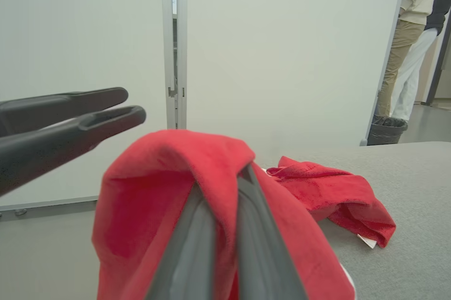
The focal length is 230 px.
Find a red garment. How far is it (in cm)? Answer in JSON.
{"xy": [335, 193], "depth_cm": 33.1}
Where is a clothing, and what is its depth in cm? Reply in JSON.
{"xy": [406, 82], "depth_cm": 218.4}
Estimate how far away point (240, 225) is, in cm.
7.2
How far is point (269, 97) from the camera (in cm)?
100.4
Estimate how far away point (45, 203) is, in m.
0.92
